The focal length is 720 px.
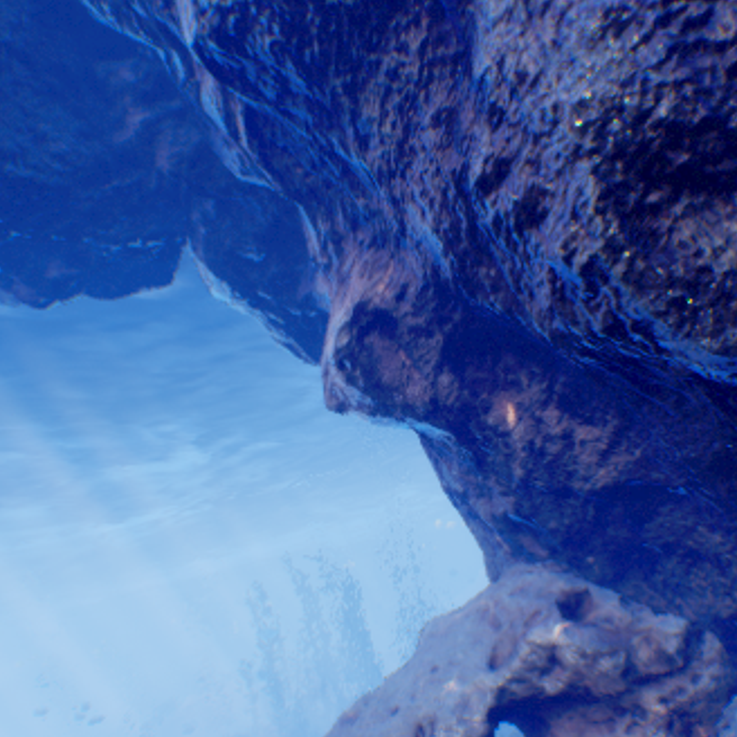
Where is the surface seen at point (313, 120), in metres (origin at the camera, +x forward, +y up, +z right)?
(5.43, 1.76, -0.38)

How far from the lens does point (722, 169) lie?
10.3 ft

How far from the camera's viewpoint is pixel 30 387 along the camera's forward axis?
18.1 metres

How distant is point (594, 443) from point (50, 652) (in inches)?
2756

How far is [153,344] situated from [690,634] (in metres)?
14.7

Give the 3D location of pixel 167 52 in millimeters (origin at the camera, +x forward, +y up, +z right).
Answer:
(6466, 2618, -1675)

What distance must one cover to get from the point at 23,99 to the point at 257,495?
34039mm

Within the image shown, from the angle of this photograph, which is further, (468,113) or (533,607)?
(533,607)

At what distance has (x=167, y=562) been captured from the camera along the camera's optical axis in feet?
185

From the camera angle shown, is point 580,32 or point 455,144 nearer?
point 580,32

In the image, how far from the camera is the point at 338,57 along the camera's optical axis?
4759 millimetres

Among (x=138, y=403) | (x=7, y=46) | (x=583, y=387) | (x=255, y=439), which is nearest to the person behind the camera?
(x=583, y=387)

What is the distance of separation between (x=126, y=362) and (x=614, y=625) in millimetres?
15097

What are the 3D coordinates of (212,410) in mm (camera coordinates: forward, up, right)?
(23260, -1469, -4924)

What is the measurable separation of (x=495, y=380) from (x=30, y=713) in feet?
240

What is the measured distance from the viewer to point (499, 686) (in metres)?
5.45

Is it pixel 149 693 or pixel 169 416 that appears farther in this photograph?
pixel 149 693

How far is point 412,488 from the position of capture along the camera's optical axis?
52631mm

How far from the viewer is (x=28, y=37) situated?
6.49 m

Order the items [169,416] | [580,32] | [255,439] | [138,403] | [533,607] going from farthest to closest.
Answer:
[255,439]
[169,416]
[138,403]
[533,607]
[580,32]

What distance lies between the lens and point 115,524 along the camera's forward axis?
3672 centimetres

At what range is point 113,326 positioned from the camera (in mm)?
16129

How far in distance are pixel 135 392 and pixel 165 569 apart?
44566mm
